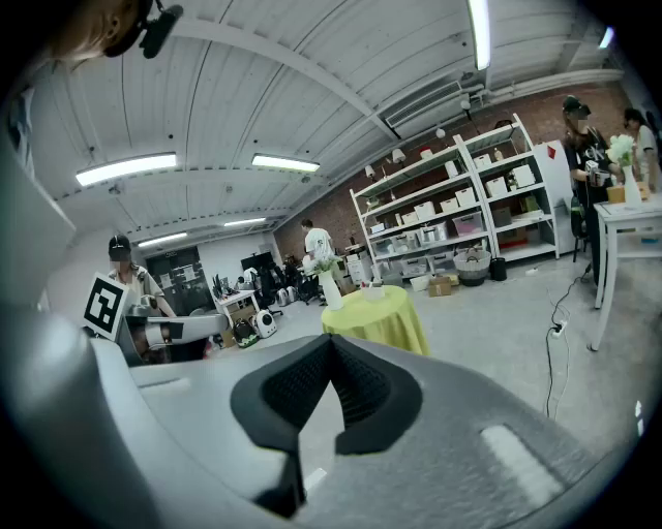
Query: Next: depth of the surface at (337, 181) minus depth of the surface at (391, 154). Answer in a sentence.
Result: Taking the surface at (391, 154) as the reference, the surface at (337, 181) is farther away by 0.88 m.
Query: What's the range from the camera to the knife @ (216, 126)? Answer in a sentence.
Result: I don't see the knife anywhere in the frame.
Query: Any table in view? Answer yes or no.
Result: Yes
